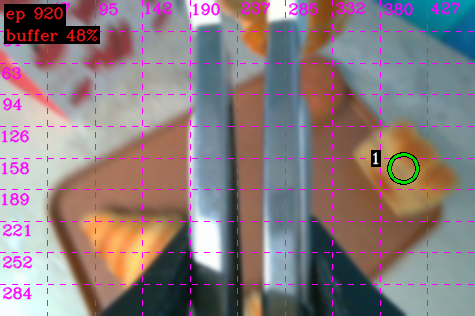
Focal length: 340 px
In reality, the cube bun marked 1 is 9.3 cm wide.
